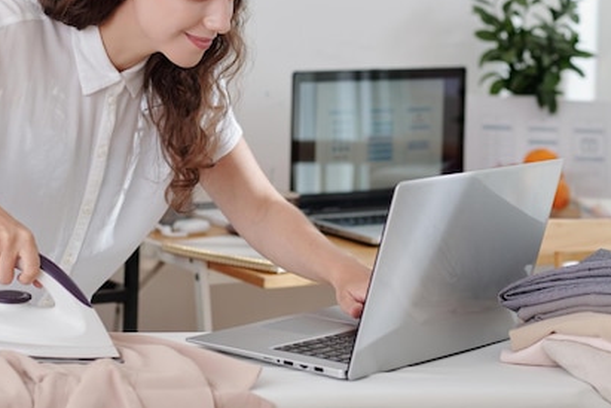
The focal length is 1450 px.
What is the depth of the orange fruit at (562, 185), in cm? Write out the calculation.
Edge pixels: (533, 148), (568, 206)
Physical span ≈ 15.0 cm
Apparent span = √((568 - 533)² + (206 - 148)²) = 68 px
Distance = focal length · physical span / apparent span = 1450 · 15.0 / 68 = 319.9 cm
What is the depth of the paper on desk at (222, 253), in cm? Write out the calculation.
Edge pixels: (160, 243), (282, 268)
Physical span ≈ 24.0 cm
Apparent span = √((282 - 160)² + (268 - 243)²) = 125 px
Distance = focal length · physical span / apparent span = 1450 · 24.0 / 125 = 278.4 cm
